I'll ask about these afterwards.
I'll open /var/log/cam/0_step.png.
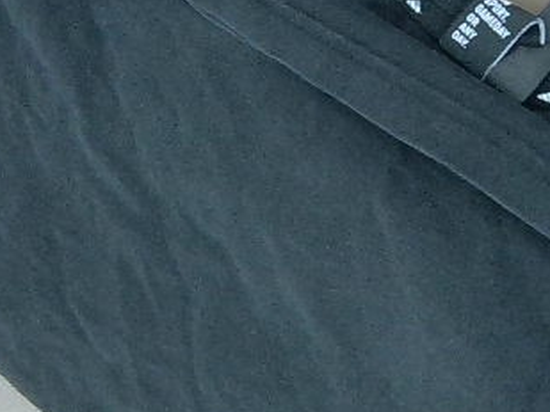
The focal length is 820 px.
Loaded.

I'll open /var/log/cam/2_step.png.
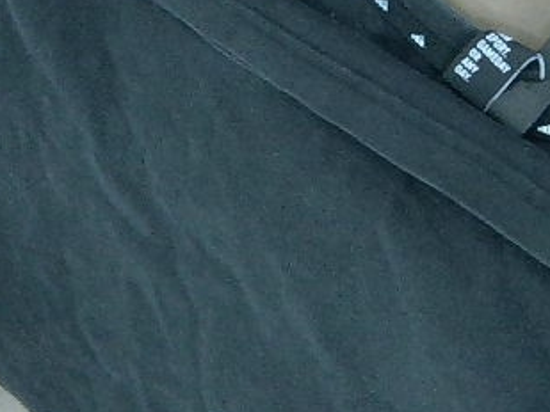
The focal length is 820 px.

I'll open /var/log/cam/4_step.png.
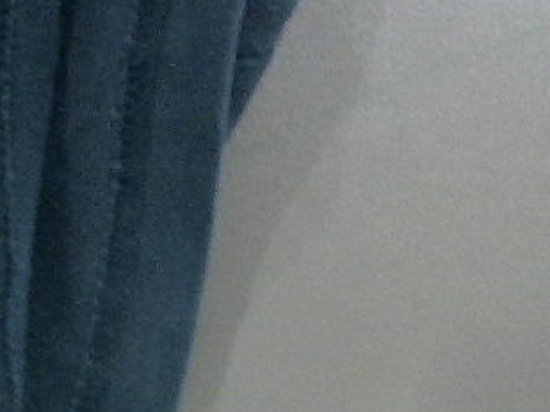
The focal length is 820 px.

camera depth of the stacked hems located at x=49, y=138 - 16.6 cm
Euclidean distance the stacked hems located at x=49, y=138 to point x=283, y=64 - 4.9 cm
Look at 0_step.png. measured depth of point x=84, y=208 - 42.0 cm
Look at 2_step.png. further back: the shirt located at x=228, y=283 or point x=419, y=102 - the shirt located at x=228, y=283
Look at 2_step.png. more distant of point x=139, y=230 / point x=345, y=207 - point x=139, y=230
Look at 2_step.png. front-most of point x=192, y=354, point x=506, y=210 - point x=506, y=210
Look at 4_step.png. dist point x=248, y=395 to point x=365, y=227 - 4.3 cm
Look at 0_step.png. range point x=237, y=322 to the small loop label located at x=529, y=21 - 20.1 cm
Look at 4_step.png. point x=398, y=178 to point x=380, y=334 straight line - 3.4 cm
